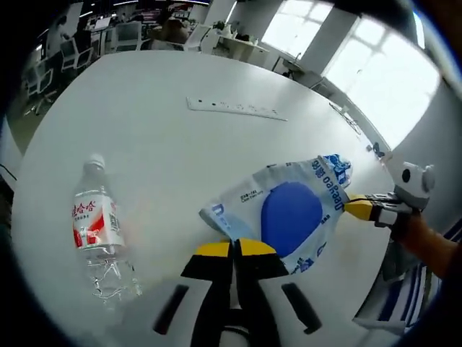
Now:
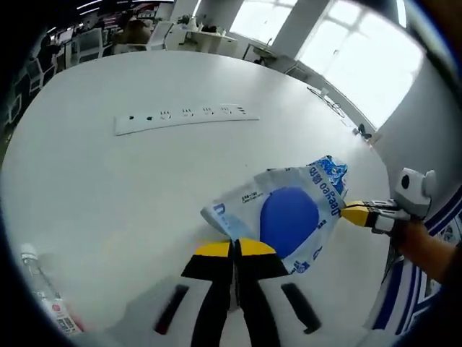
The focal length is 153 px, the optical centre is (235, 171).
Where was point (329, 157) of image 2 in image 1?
[337, 155]
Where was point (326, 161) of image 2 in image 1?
[333, 157]
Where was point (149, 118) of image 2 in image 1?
[213, 105]
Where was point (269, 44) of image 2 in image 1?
[298, 58]
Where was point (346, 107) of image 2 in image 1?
[364, 125]
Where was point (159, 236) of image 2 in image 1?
[224, 169]
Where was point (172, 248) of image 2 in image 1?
[231, 177]
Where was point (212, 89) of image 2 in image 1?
[253, 94]
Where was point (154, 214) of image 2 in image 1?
[222, 157]
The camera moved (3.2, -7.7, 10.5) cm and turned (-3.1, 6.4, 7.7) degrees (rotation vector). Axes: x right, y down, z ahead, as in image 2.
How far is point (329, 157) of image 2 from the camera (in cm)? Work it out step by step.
Match in image 1: (337, 155)
Lens distortion: too large to triangulate
Estimated depth: about 31.9 cm
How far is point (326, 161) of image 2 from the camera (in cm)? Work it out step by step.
Match in image 1: (333, 157)
Lens distortion: too large to triangulate
Estimated depth: about 30.3 cm
